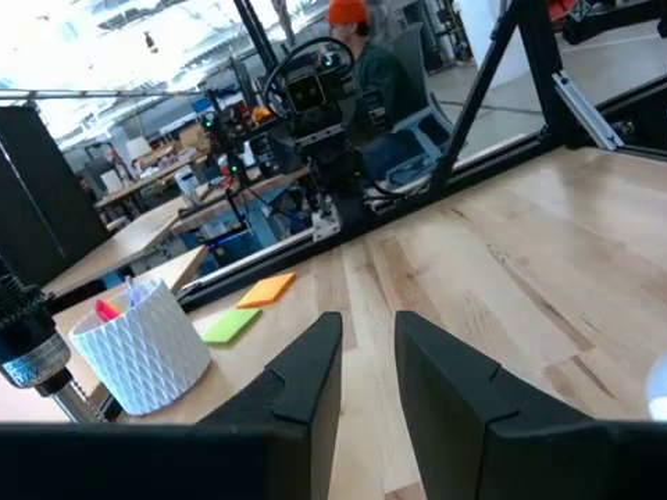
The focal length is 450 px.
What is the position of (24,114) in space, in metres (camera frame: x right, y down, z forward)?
(-2.004, -0.878, 2.889)

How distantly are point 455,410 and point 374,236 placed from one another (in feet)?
2.180

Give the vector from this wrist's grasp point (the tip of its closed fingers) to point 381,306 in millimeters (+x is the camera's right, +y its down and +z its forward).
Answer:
(45, 44, 403)

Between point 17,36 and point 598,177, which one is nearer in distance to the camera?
point 598,177

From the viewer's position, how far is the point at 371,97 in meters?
0.569

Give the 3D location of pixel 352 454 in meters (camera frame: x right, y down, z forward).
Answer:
(0.014, 0.152, 0.332)

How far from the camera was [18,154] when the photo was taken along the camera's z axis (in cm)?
266.4

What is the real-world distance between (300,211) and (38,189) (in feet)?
5.275

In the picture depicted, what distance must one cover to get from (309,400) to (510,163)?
74.3cm

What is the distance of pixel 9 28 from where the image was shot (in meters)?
4.156

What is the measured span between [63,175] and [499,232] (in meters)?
3.210

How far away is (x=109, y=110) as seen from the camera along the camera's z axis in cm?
458.7

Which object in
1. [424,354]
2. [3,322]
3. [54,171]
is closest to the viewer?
[424,354]

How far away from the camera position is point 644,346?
302 millimetres

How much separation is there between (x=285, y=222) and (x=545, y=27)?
1.984 meters

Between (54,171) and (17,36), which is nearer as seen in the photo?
(54,171)

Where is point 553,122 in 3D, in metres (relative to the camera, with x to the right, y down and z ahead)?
(0.345, -0.199, 0.704)

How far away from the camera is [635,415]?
0.261m

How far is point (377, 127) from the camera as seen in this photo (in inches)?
22.64

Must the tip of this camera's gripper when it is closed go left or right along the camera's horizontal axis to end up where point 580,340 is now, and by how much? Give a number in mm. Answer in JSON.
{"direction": "right", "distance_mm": 173}

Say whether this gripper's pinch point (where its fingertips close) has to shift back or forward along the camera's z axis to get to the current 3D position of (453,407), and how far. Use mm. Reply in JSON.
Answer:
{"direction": "back", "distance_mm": 42}

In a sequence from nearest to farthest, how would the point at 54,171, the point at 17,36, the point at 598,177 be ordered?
the point at 598,177 → the point at 54,171 → the point at 17,36

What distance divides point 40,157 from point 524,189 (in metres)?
3.128

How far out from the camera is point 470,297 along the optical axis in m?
0.448

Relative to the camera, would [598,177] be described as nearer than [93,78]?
Yes

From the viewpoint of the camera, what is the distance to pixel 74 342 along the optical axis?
496 mm

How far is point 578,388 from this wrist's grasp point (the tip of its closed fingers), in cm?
25.1
